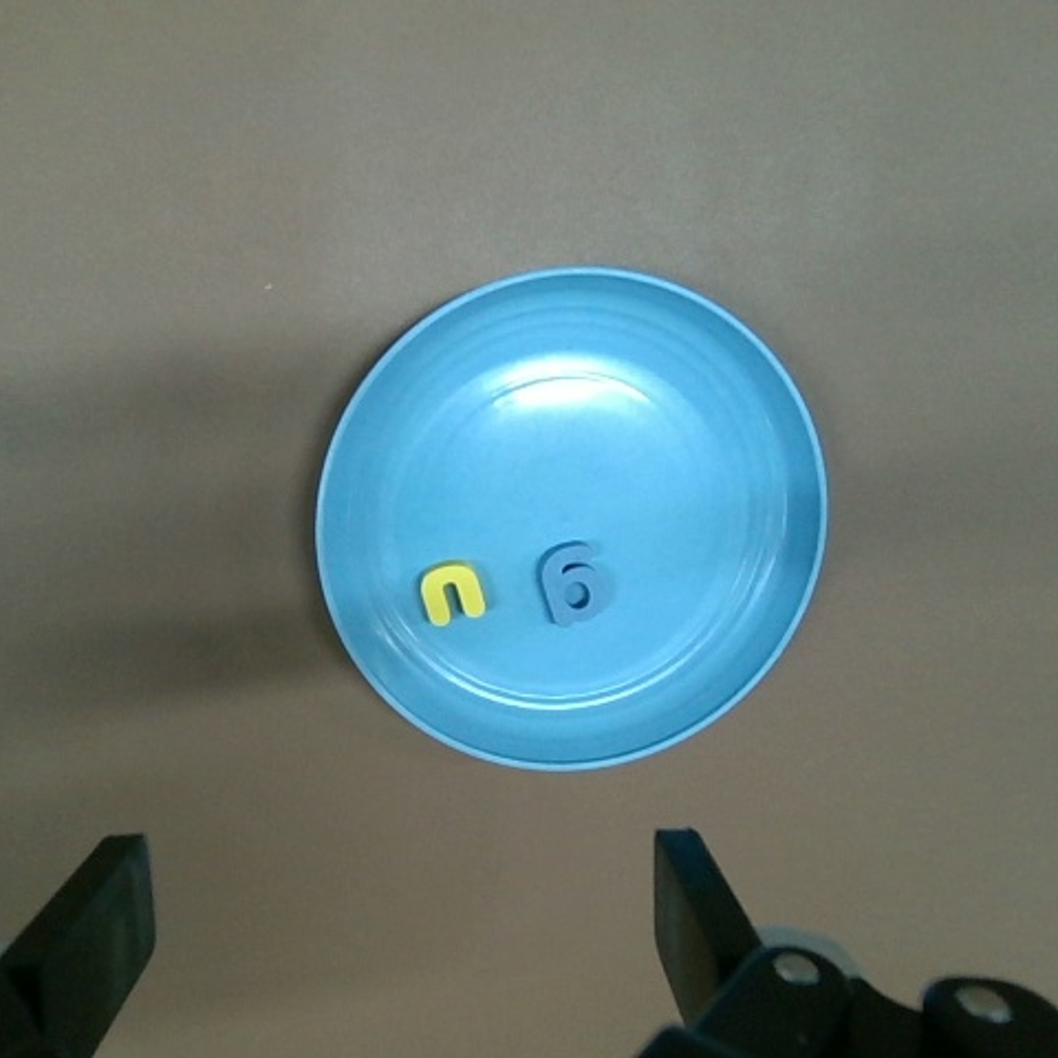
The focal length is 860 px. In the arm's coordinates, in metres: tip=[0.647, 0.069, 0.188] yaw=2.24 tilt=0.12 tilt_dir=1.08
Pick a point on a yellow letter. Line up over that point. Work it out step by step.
Yellow letter: pixel (452, 574)
Where the gripper would land: (406, 578)
Gap right in the image ≈ 0.018 m
Gap up in the image ≈ 0.002 m
Image right, in the arm's axes = (cos(yaw), sin(yaw)) = (cos(2.24), sin(2.24)) = (-0.620, 0.784)
Image up, in the arm's axes = (-sin(yaw), cos(yaw)) = (-0.784, -0.620)
Move = gap right * image right + gap up * image up = 0.018 * (-0.620, 0.784) + 0.002 * (-0.784, -0.620) = (-0.013, 0.013) m
Target = tip + move = (0.647, 0.069) + (-0.013, 0.013) = (0.634, 0.082) m
Distance to move = sqrt((-0.013)^2 + 0.013^2) = 0.018 m
Lined up before the move (within 0.02 m)? 0.018 < 0.02, so yes
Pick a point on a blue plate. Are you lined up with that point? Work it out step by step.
Blue plate: pixel (571, 527)
Where the gripper would land: (406, 578)
Gap right in the image ≈ 0.067 m
Gap up in the image ≈ 0.018 m
Image right, in the arm's axes = (cos(yaw), sin(yaw)) = (cos(2.24), sin(2.24)) = (-0.620, 0.784)
Image up, in the arm's axes = (-sin(yaw), cos(yaw)) = (-0.784, -0.620)
Move = gap right * image right + gap up * image up = 0.067 * (-0.620, 0.784) + 0.018 * (-0.784, -0.620) = (-0.056, 0.041) m
Target = tip + move = (0.647, 0.069) + (-0.056, 0.041) = (0.591, 0.110) m
Distance to move = sqrt((-0.056)^2 + 0.041^2) = 0.069 m
Lined up (within 0.02 m)? 0.069 >= 0.02, so no
